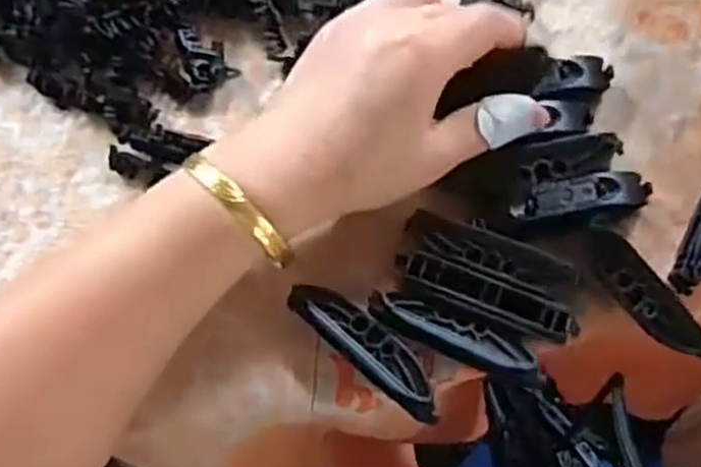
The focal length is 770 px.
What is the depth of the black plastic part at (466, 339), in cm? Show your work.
Edge pixels: (376, 294), (543, 378)
Real size ≈ 7.8 cm
Size in pixels = √((543 − 376)² + (378 − 294)²) = 187 px
Depth = focal length × real size / size in pixels = 770 × 7.8 / 187 = 32.1 cm
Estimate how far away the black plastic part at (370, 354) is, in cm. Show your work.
Edge pixels: (294, 286), (436, 417)
Real size ≈ 8.3 cm
Size in pixels = √((436 − 294)² + (417 − 286)²) = 193 px
Depth = focal length × real size / size in pixels = 770 × 8.3 / 193 = 33.1 cm
